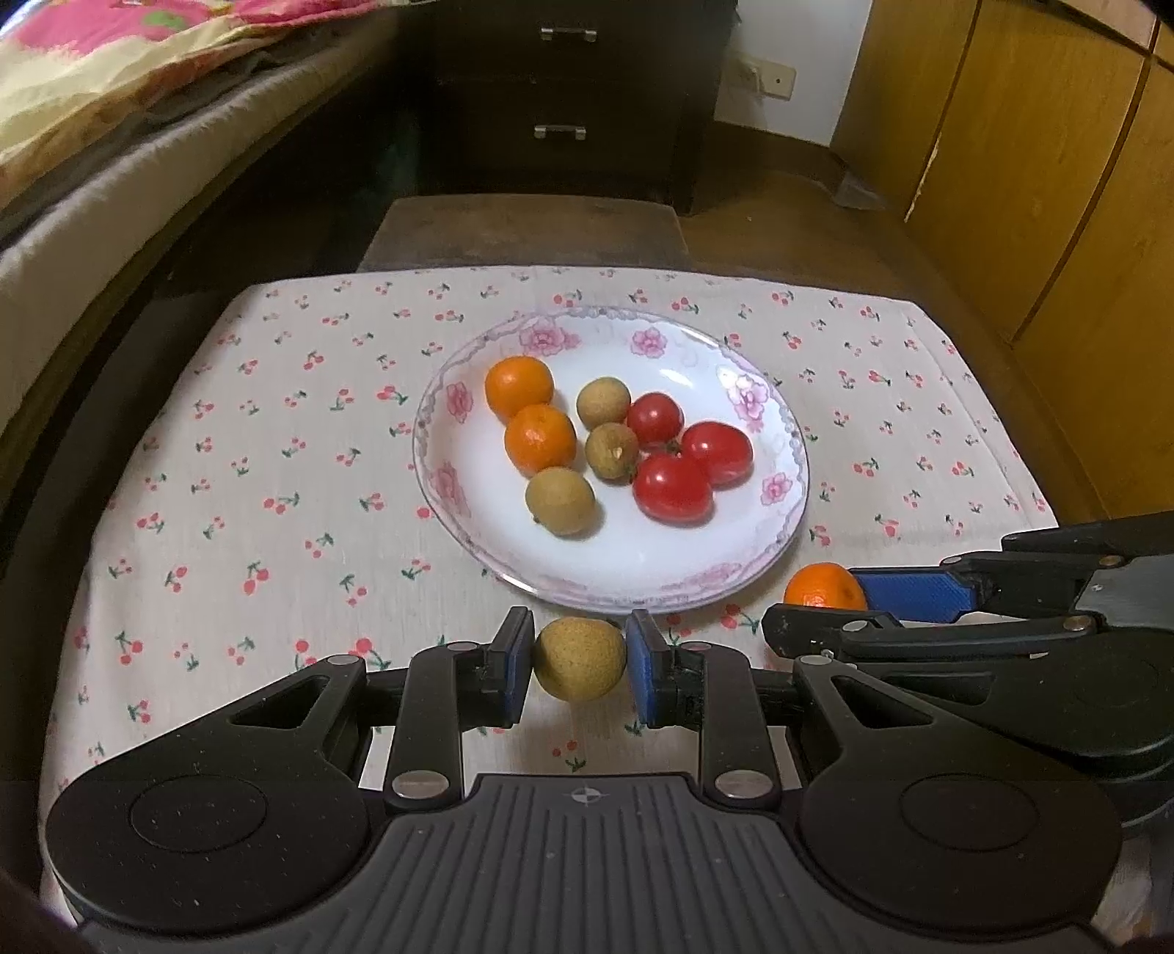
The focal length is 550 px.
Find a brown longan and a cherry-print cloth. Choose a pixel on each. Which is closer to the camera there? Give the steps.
Brown longan: pixel (579, 658), depth ~ 14.2 cm
Cherry-print cloth: pixel (257, 456), depth ~ 25.9 cm
Comparison: 14.2 < 25.9
Closer to the camera: brown longan
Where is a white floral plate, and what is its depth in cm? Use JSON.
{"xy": [734, 557], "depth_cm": 23.1}
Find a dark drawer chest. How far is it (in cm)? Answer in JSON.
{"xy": [560, 96], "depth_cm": 77.8}
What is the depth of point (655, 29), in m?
0.674
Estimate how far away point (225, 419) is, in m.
0.270
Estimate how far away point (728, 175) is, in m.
1.164
